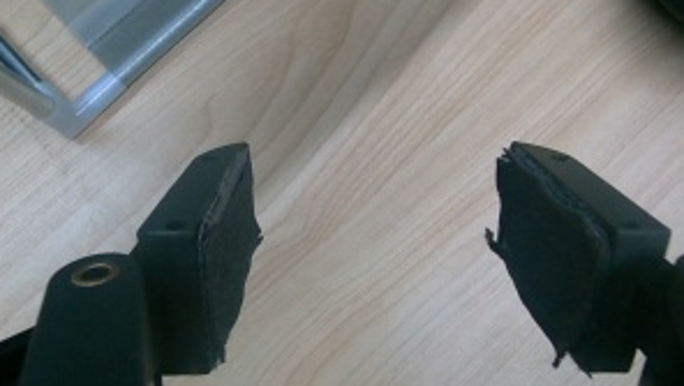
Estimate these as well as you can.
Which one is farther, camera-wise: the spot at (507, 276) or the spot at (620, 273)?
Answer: I think the spot at (507, 276).
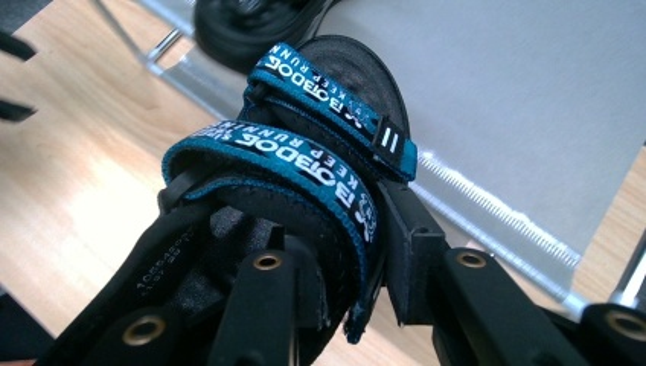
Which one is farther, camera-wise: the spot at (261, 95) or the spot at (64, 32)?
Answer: I think the spot at (64, 32).
